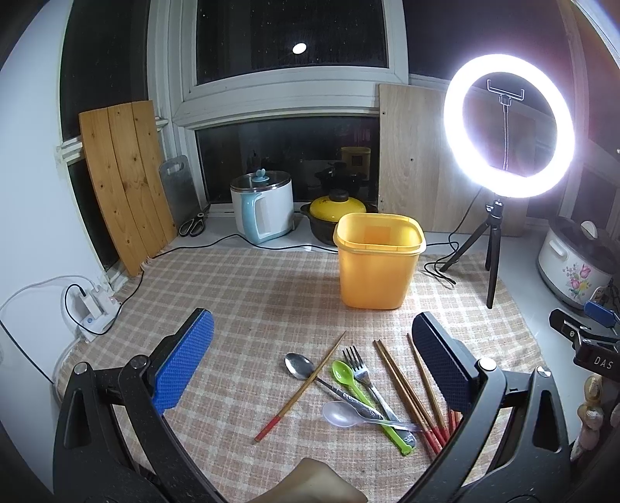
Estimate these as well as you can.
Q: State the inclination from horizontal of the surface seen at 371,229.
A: 84 degrees
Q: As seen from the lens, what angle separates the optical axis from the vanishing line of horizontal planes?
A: 33 degrees
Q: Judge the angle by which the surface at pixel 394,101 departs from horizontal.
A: 83 degrees
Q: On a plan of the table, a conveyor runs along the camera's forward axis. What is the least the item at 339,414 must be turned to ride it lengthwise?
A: 63 degrees
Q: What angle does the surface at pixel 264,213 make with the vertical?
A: 0 degrees
